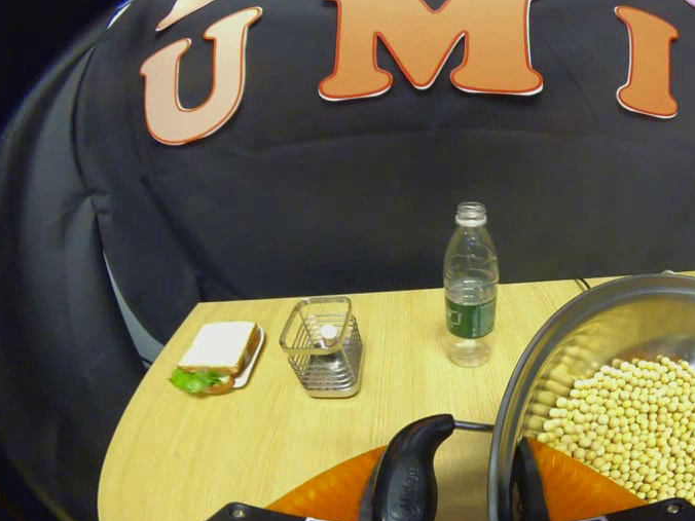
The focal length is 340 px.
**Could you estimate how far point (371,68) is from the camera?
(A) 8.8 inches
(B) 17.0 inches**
B

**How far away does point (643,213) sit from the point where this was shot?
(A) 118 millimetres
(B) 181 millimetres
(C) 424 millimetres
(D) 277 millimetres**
C

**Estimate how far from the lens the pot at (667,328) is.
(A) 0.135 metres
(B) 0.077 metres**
A

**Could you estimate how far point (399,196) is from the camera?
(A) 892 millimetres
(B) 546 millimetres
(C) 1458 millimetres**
B

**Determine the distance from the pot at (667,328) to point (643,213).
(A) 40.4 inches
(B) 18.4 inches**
B

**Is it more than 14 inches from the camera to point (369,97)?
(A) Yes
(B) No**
A

